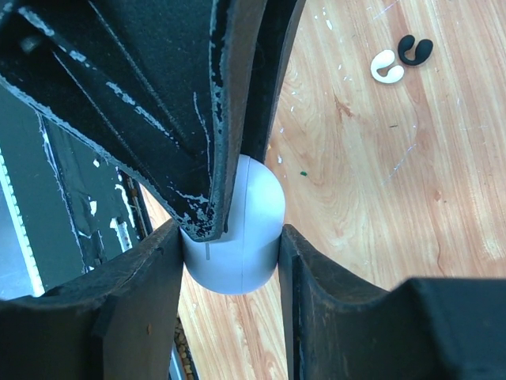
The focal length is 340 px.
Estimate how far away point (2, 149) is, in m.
0.343
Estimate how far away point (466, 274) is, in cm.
29.6
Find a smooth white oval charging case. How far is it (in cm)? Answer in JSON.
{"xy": [230, 263], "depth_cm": 12.9}
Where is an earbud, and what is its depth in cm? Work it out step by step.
Position in the image: (424, 47)
Opposite edges: (397, 47), (429, 55)
Size in the image = √((429 − 397)² + (55 − 47)²) = 33 px
Actual size ≈ 2.6 cm
Depth = focal length × actual size ÷ size in the image = 340 × 2.6 ÷ 33 = 26.8 cm
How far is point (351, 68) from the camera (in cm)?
29.6
